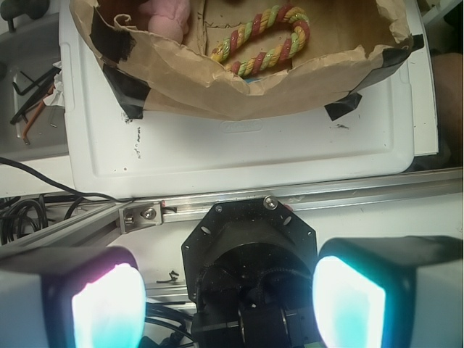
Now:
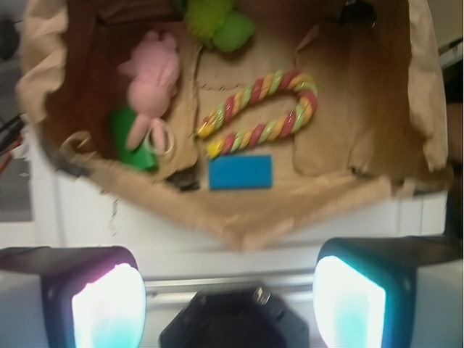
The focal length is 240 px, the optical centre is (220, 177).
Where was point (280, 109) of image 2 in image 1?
[279, 41]
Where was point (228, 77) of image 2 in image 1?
[233, 16]
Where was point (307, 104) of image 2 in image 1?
[300, 31]
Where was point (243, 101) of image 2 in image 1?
[245, 33]
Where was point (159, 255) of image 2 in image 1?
[178, 174]
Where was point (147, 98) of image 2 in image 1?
[165, 29]
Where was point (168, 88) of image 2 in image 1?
[182, 23]
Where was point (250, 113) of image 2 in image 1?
[252, 46]
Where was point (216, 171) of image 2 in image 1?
hidden
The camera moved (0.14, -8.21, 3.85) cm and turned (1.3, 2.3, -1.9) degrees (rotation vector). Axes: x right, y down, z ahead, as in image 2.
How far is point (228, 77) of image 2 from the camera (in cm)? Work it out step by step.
Match in image 1: (233, 16)
Lens distortion: too large to triangulate
Depth ≈ 23.9 cm
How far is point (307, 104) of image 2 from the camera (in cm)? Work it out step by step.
Match in image 1: (300, 31)
Lens distortion: too large to triangulate
Depth ≈ 21.6 cm
